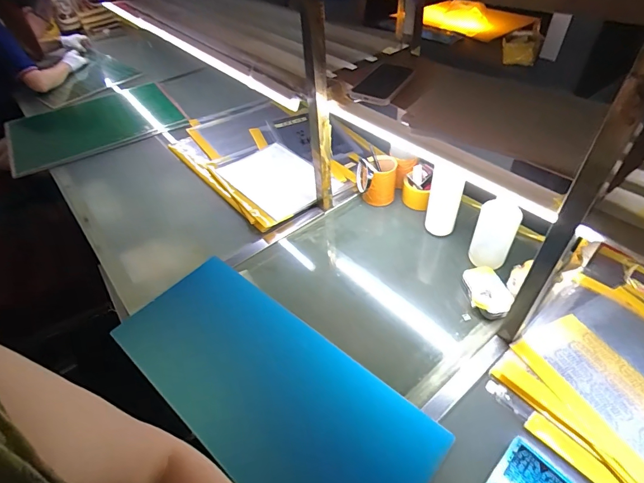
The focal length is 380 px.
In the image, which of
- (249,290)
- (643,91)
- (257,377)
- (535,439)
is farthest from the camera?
(249,290)

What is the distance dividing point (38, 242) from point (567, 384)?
2.028 metres

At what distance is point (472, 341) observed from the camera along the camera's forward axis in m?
0.696

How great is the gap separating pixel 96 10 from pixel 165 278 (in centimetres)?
128.0

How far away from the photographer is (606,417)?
582 mm

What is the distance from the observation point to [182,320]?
0.766 m

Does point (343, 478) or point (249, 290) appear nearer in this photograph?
point (343, 478)

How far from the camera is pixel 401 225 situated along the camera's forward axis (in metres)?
0.960

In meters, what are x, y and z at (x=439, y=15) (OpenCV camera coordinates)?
(0.541, -1.045, 1.765)

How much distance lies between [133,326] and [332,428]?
1.402 ft

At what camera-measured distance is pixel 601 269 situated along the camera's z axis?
0.782 meters

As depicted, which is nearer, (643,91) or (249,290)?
(643,91)

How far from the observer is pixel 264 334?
2.470 feet

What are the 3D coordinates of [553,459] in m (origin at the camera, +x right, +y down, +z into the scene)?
(0.336, 0.317, 0.556)

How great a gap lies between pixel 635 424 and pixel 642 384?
0.260 ft

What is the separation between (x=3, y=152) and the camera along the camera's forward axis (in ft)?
4.378

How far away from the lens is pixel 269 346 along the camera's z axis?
2.429ft

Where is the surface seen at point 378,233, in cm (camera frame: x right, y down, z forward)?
(14.4, -2.1, 97.9)

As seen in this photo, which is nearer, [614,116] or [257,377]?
[614,116]

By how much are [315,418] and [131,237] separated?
62.2 cm

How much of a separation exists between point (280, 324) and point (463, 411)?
14.00 inches

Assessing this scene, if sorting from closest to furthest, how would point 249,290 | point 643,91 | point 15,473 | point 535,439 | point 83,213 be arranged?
point 15,473
point 643,91
point 535,439
point 249,290
point 83,213

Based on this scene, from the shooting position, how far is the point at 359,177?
0.980 metres
